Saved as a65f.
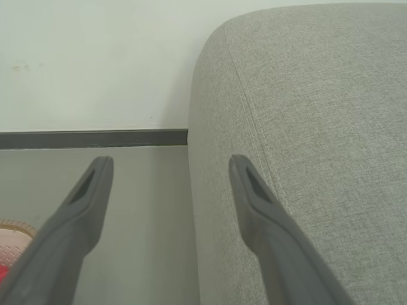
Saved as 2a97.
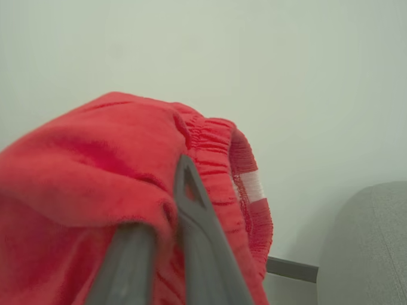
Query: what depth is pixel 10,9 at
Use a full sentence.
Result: Relative to the camera, pixel 10,9 sits at a depth of 63 cm.
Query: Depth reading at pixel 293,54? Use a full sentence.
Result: From the viewpoint of this photo, pixel 293,54 is 50 cm away.
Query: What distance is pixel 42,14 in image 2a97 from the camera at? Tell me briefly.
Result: The depth of pixel 42,14 in image 2a97 is 61 cm.
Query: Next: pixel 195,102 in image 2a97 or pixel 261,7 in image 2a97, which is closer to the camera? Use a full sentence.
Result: Of pixel 195,102 in image 2a97 and pixel 261,7 in image 2a97, the lower depth value goes to pixel 261,7 in image 2a97.
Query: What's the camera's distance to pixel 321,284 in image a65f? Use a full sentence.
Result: The camera sees pixel 321,284 in image a65f at a depth of 6 cm.
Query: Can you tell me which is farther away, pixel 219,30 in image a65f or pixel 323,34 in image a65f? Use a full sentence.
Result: Comparing pixel 323,34 in image a65f and pixel 219,30 in image a65f, the more distant object is pixel 219,30 in image a65f.
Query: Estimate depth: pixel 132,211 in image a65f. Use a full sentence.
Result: Pixel 132,211 in image a65f lies at roughly 56 cm from the camera.
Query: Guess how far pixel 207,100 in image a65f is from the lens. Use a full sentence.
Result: The camera is separated from pixel 207,100 in image a65f by 33 cm.
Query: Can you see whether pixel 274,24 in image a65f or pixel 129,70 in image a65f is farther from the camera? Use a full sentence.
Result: Ranking pixel 274,24 in image a65f and pixel 129,70 in image a65f by depth, the farther comes out as pixel 129,70 in image a65f.
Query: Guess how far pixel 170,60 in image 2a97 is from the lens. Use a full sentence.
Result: Measured from the camera, pixel 170,60 in image 2a97 is 57 cm away.
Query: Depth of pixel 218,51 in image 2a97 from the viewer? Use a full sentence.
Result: Pixel 218,51 in image 2a97 appears at a camera distance of 53 cm.
